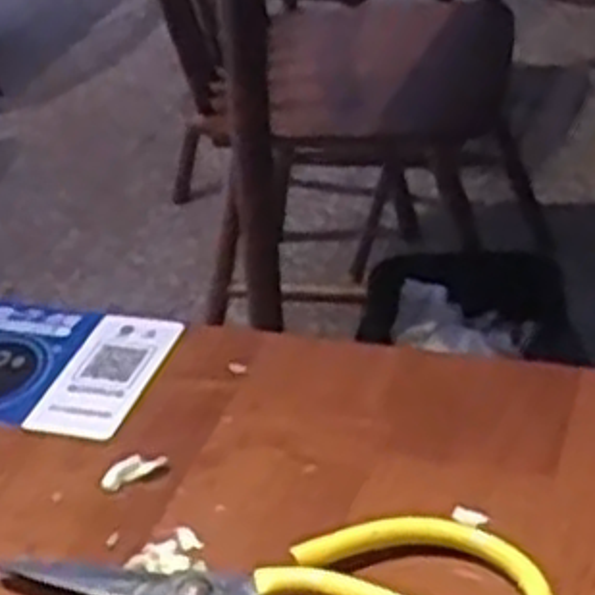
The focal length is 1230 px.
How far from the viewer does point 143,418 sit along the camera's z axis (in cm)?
57.5

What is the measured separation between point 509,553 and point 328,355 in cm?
16.7

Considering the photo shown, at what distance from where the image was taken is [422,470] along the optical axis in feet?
1.710

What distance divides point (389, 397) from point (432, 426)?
0.090 ft

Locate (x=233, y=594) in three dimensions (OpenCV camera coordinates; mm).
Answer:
(-24, 110, 464)

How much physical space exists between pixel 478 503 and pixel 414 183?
5.847ft

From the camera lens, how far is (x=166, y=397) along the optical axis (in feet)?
1.924

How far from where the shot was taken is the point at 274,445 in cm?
55.5

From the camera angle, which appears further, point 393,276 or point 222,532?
point 393,276

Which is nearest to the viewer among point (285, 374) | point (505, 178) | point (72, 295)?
point (285, 374)

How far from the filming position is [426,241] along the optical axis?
7.757 feet

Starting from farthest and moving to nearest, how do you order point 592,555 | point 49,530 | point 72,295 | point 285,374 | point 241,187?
point 72,295 → point 241,187 → point 285,374 → point 49,530 → point 592,555

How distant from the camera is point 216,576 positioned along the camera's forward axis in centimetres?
47.6

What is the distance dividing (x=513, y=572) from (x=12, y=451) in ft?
0.771

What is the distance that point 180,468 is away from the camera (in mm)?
543

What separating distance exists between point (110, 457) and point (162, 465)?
1.13 inches

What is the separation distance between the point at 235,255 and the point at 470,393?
1.085 meters

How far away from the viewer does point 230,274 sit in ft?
5.431

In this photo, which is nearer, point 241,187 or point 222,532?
point 222,532

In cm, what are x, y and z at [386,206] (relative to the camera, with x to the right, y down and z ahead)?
(16.6, -17.0, 230.0)

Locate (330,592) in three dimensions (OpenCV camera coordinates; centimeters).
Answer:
(1.2, 10.7, 45.6)

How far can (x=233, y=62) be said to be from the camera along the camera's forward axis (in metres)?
1.366

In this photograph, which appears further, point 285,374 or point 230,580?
point 285,374
